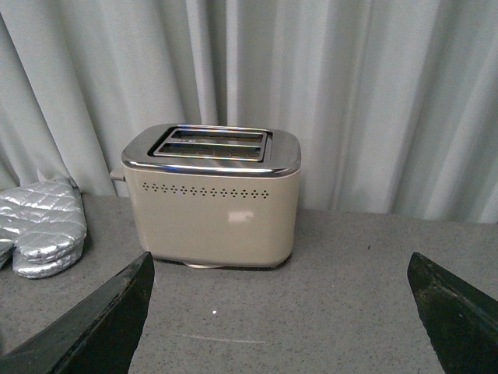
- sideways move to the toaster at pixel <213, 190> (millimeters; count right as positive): -55
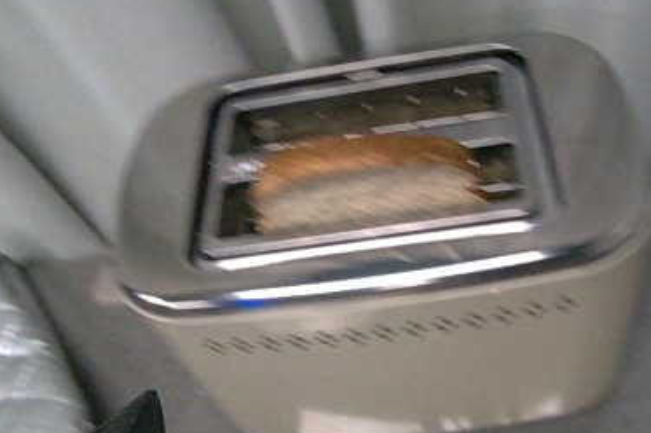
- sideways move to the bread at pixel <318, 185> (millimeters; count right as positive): -32
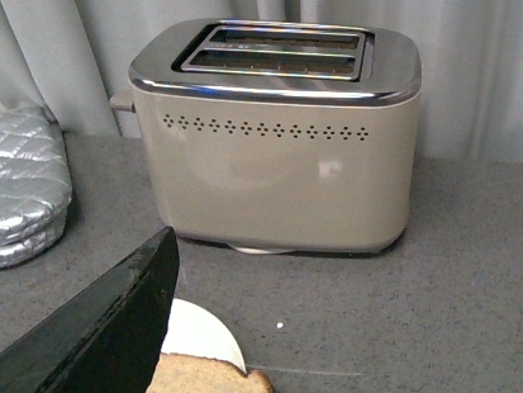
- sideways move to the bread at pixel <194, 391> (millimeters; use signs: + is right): -105
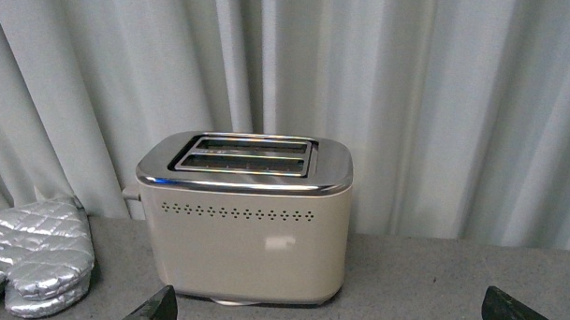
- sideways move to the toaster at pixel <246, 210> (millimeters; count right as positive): -57
